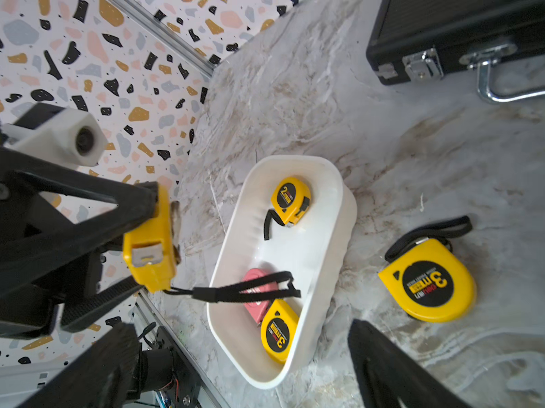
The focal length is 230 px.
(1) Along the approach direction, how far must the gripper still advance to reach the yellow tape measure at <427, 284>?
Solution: 80 millimeters
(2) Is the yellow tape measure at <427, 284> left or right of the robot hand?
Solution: right
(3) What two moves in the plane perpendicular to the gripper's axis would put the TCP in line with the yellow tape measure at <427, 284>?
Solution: right by 151 millimeters / down by 54 millimeters
